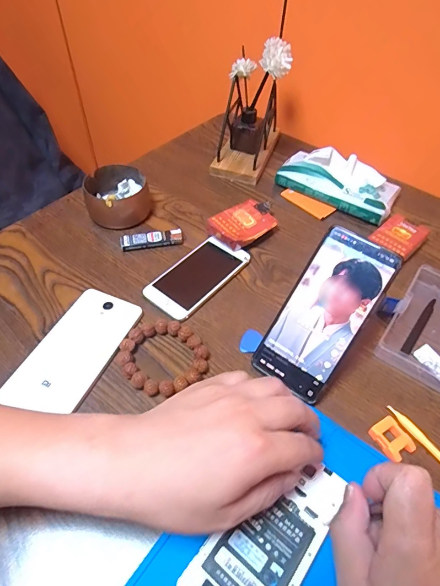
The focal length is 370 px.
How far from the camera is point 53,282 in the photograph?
0.46 metres

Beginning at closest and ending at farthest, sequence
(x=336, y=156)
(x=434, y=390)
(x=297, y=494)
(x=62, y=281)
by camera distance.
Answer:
(x=297, y=494) → (x=434, y=390) → (x=62, y=281) → (x=336, y=156)

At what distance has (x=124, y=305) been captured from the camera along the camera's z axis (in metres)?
0.43

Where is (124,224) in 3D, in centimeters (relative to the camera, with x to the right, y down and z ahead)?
(-13.3, -9.6, 52.2)

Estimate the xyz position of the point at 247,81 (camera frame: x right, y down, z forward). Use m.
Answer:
(0.043, -0.332, 0.585)

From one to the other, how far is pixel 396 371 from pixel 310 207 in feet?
0.94

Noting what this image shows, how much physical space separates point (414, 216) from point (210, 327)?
369 mm

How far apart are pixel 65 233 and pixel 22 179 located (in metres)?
0.51

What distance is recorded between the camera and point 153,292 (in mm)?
442

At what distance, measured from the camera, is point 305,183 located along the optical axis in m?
0.57

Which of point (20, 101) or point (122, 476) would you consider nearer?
point (122, 476)

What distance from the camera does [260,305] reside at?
0.44 metres

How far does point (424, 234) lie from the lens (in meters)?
0.50

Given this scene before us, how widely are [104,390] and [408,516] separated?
276mm

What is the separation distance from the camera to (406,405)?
0.37 meters

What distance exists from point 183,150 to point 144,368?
420 millimetres

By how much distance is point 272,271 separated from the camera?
1.571 feet

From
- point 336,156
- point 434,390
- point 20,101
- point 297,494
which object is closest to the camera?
point 297,494

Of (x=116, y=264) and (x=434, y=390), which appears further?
(x=116, y=264)

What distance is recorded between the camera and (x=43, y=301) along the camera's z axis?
434mm

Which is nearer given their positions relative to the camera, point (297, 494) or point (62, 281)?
point (297, 494)

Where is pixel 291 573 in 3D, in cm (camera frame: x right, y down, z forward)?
(5.2, 20.6, 27.4)

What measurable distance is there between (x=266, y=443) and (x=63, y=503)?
0.424 feet
